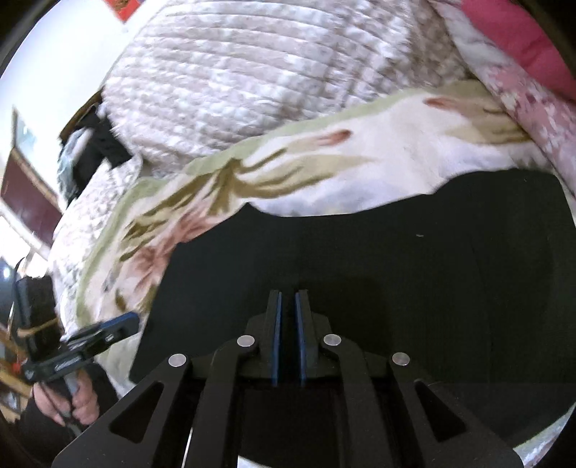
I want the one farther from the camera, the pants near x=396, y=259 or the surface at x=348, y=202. surface at x=348, y=202
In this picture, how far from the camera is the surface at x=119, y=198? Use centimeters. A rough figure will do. 49
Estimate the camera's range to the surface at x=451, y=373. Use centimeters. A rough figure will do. 7
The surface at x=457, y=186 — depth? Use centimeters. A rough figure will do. 12
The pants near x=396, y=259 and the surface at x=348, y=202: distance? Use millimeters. 90
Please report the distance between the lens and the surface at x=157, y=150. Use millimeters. 500
